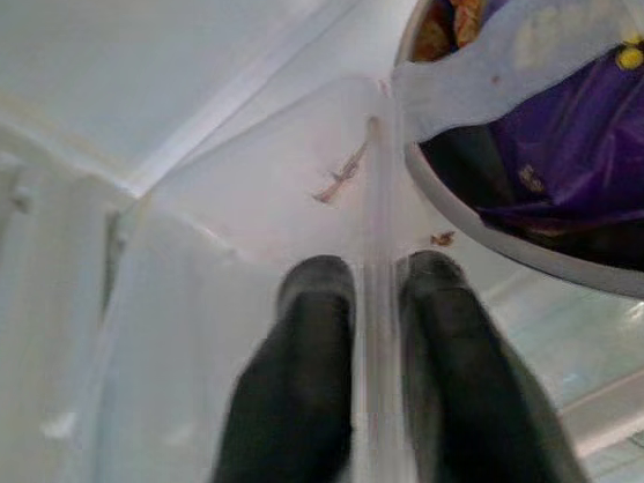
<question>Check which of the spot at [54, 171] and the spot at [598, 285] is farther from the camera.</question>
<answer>the spot at [54, 171]</answer>
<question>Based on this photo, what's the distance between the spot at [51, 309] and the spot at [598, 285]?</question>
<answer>about 25.2 cm</answer>
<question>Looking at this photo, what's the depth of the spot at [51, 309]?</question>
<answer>about 24.9 cm</answer>
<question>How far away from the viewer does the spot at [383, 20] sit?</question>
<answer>about 26.6 cm</answer>
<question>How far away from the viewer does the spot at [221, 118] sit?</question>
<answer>about 28.8 cm</answer>
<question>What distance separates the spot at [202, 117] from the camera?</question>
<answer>about 28.8 cm</answer>
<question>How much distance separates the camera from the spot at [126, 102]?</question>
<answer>about 27.6 cm</answer>
